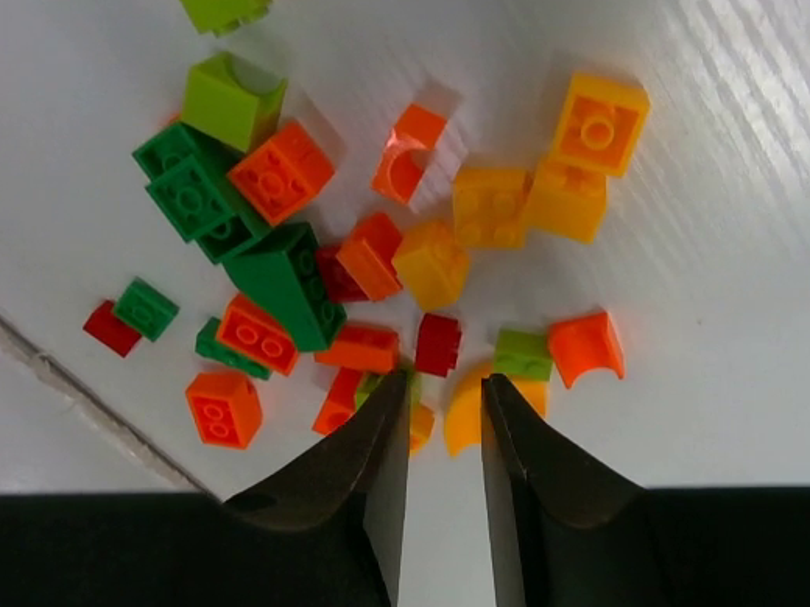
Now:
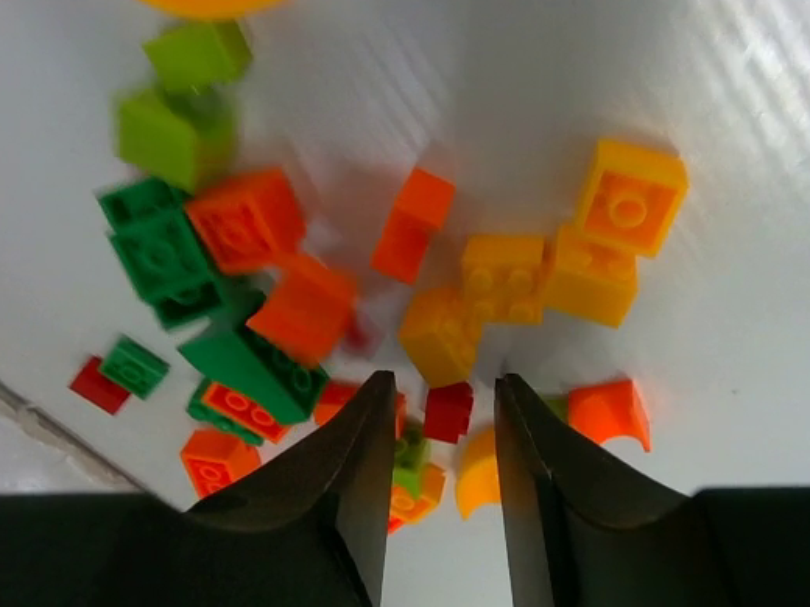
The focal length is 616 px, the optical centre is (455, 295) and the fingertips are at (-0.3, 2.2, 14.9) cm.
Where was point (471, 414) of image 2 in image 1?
[459, 349]
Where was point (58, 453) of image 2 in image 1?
[67, 400]
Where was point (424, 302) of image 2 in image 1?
[419, 231]
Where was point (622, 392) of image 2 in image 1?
[597, 325]
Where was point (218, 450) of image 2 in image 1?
[222, 388]
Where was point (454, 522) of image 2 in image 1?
[442, 458]
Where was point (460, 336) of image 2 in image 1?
[451, 264]
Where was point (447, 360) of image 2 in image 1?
[440, 286]
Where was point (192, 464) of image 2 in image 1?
[196, 403]
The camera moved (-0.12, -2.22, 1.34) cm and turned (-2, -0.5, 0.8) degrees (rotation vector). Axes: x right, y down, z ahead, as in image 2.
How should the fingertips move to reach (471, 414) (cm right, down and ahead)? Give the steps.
Same point in image 1: (459, 349)
Lens distortion: small
Corrected for the turn = (459, 349) rotated by (2, 0.5, -0.8) degrees = (465, 327)
Shift in y = 327 − 414 = -87 px
Pixels from centre = 327 − 295 = 32 px
Depth = (focal length × move down − pixels from centre × move ahead) ÷ shift = (616 × (-2.22) − 32 × 1.34) ÷ (-87) = (-1367.52 − 42.88) ÷ (-87) = -1410.4 ÷ (-87) = 16.2 cm
Right of the camera = (x − centre x) × depth ÷ focal length = (471 − 455) × 16.2 ÷ 616 = 0.4 cm
Down from the camera = (y − centre y) × depth ÷ focal length = (414 − 295) × 16.2 ÷ 616 = 3.1 cm
From the fingertips = (right, down, depth) − fingertips = (0.4, 3.1, 16.2) − (-0.3, 2.2, 14.9) = (0.7, 0.9, 1.3) cm
Between the fingers? maybe
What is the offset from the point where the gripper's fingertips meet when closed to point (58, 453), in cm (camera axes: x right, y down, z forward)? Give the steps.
Same point in image 1: (67, 400)
Lens distortion: small
Corrected for the turn = (67, 400) rotated by (2, 0.5, -0.8) degrees = (78, 383)
Shift in y = 383 − 453 = -70 px
Pixels from centre = 383 − 295 = 88 px
Depth = (focal length × move down − pixels from centre × move ahead) ÷ shift = (616 × (-2.22) − 88 × 1.34) ÷ (-70) = (-1367.52 − 117.92) ÷ (-70) = -1485.44 ÷ (-70) = 21.2 cm
Right of the camera ≈ -13.8 cm
Down from the camera ≈ 5.6 cm
From the fingertips = (right, down, depth) − fingertips = (-13.8, 5.6, 21.2) − (-0.3, 2.2, 14.9) = (-13.5, 3.4, 6.3) cm
Between the fingers? no
